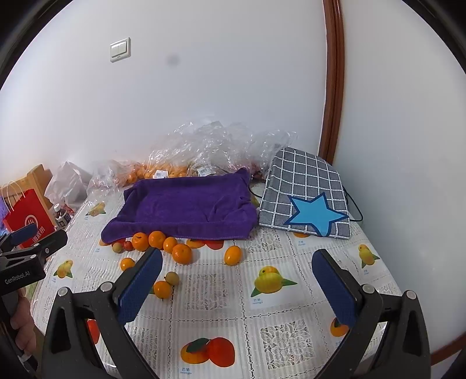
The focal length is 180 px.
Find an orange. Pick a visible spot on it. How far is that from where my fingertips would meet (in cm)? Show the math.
Where the fingertips would meet: pixel (238, 247), depth ~ 12.9 cm
Orange: pixel (182, 253), depth ~ 32.3 cm
Forward = object depth - fingertip depth = 32.3 - 12.9 = 19.4 cm
Right of the fingertips ~ -10.6 cm
Down from the fingertips ~ 7.0 cm
Distance = sqrt(forward**2 + right**2 + down**2) = sqrt(19.4**2 + (-10.6)**2 + 7.0**2) = 23.2 cm
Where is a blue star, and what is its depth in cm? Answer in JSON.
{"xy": [314, 212], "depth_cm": 42.4}
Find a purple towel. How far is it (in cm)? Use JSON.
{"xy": [207, 207], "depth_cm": 47.4}
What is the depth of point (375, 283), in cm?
26.1
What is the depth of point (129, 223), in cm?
37.0
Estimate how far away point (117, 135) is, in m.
0.582
